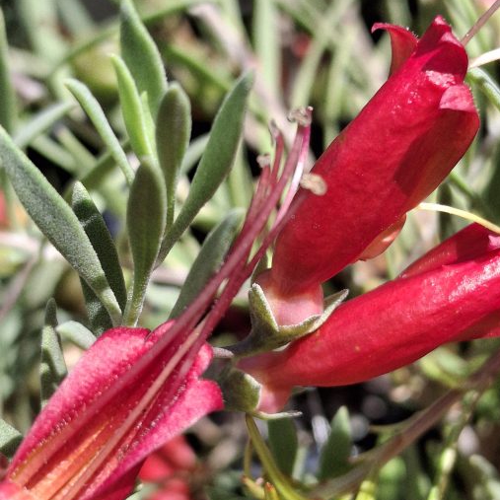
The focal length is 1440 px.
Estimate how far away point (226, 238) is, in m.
0.116
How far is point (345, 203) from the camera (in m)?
0.118
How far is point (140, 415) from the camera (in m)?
0.113
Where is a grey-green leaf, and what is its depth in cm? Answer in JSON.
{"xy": [213, 158], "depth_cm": 11.6}
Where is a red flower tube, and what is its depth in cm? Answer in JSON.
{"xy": [411, 315], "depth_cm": 11.9}
